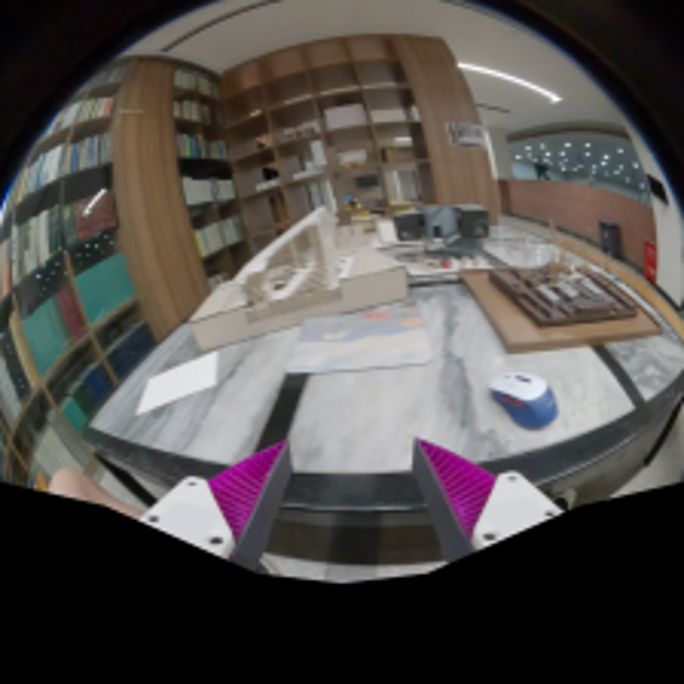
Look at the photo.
From where this photo was taken, how far away is point 282,181 (cm)? Answer in a sentence.
Answer: Along the camera's viewing axis, point 282,181 is 250 centimeters out.
Which one is farther, camera-wise: point 297,187 or point 319,404? Answer in a sentence.
Answer: Depth comparison of point 297,187 and point 319,404: the farther is point 297,187.
How far does the camera sit from point 227,270 (cm)? Answer in a sentence.
Answer: Along the camera's viewing axis, point 227,270 is 254 centimeters out.
Say whether point 224,477 is located less than 7.7 centimeters from the camera that shot this. True or false?
Answer: false
ok so point 523,193 and point 267,221, which one is further away from the camera in this shot
Answer in a sentence.
Answer: Between point 267,221 and point 523,193, the one that lies farther from the camera is point 523,193.
What's the 3D distance point 297,187 to point 319,404 (cm)? Answer in a sentence.
Answer: Going straight from point 297,187 to point 319,404 covers 317 centimeters.
What distance separates point 267,221 from point 523,193 (cm)? Answer in a sentence.
Answer: distance from point 267,221 to point 523,193 is roughly 625 centimeters
Please compute the straight-line distance between point 282,181 and point 227,270. Give it in cm. Answer in a sentence.
Answer: The estimated distance from point 227,270 to point 282,181 is 114 centimeters.
